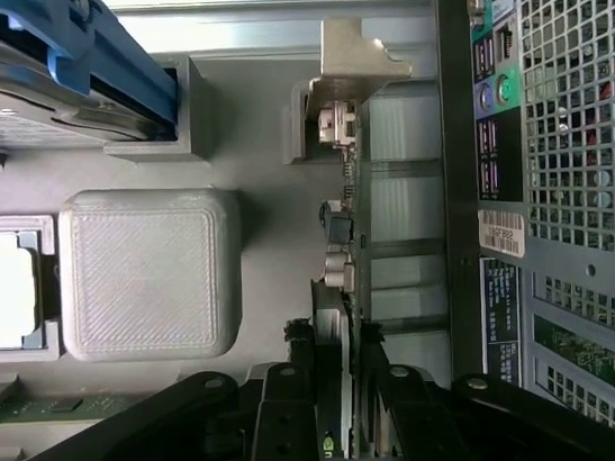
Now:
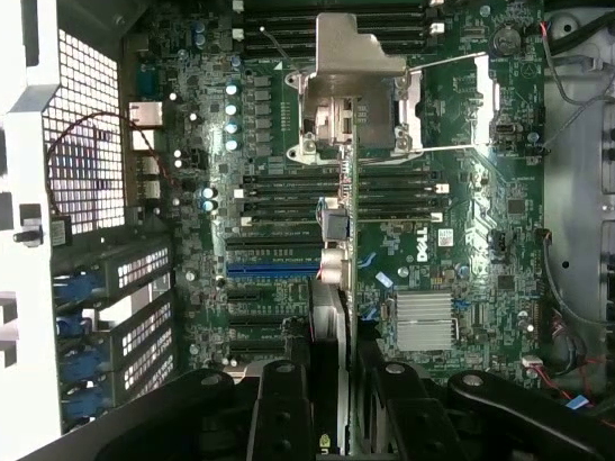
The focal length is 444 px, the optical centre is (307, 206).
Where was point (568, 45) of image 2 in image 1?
out of view
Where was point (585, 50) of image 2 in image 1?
out of view
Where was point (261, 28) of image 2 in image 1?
out of view
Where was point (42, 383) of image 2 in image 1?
out of view
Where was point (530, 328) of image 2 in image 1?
out of view
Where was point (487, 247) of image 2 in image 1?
out of view
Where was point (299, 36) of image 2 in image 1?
out of view
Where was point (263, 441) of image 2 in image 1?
on the gripper
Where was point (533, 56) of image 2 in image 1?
out of view
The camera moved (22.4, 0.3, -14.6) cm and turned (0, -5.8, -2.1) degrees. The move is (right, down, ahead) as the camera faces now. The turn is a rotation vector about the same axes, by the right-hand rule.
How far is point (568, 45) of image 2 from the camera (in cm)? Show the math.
In image 1: out of view, so can't triangulate
Depth by eye ~ 32.9 cm
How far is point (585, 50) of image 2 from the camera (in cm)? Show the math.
In image 1: out of view, so can't triangulate
Depth by eye ~ 33.6 cm
